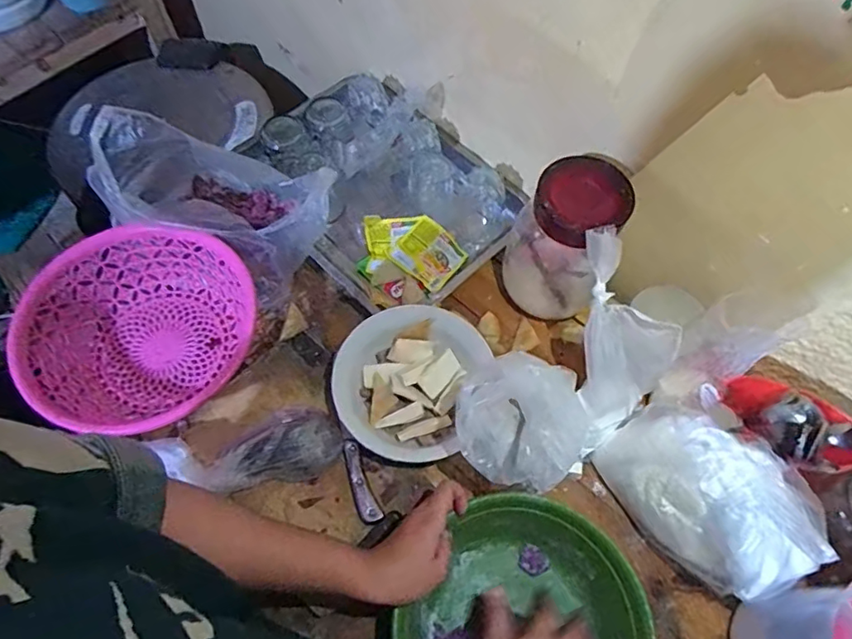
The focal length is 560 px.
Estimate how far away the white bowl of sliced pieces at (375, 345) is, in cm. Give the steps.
Opposite edges: (334, 357), (493, 356)
Real size ≈ 19.0 cm
Size in the image = √((493 - 334)² + (357 - 356)²) = 159 px
Depth = focal length · real size / size in the image = 560 · 19.0 / 159 = 66.9 cm
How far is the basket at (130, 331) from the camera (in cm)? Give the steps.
Opposite edges: (7, 331), (255, 331)
Real size ≈ 30.4 cm
Size in the image = 255 - 7 = 248 px
Depth = focal length · real size / size in the image = 560 · 30.4 / 248 = 68.6 cm
